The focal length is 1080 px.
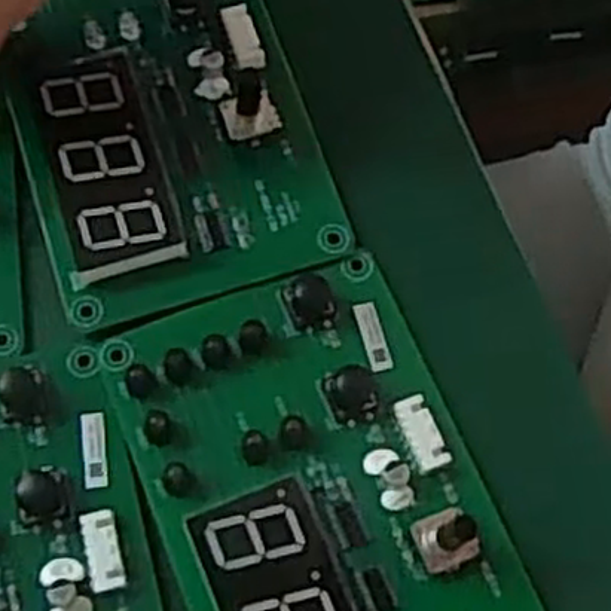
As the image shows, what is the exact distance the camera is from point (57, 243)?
277 mm

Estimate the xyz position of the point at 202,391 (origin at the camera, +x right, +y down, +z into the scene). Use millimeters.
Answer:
(-26, 21, 271)

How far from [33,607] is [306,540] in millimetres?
65

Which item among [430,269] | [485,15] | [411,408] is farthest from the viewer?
[485,15]

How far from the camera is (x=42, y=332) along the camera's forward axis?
0.276 m

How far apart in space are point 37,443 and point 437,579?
0.101 metres

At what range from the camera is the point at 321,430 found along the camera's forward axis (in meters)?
0.268

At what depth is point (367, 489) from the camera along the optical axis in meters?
0.264

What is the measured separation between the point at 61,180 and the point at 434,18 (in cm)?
61.7

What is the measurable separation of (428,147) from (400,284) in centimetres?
4.5

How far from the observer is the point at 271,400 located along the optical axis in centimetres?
27.1

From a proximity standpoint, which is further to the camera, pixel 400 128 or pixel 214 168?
pixel 400 128

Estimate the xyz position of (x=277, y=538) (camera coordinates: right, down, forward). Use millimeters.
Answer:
(-7, 53, 250)

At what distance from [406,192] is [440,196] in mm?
11

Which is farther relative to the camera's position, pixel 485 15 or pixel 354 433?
pixel 485 15

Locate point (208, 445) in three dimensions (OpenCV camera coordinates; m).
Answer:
(-0.024, 0.034, 0.266)

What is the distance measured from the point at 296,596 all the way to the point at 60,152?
126 mm

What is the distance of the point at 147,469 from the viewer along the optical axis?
10.36 inches

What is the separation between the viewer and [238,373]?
0.273 m

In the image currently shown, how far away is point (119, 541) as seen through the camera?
255mm

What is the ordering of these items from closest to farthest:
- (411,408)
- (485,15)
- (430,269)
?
(411,408)
(430,269)
(485,15)

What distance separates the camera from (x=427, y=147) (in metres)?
0.330

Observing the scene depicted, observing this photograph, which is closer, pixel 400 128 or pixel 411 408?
pixel 411 408
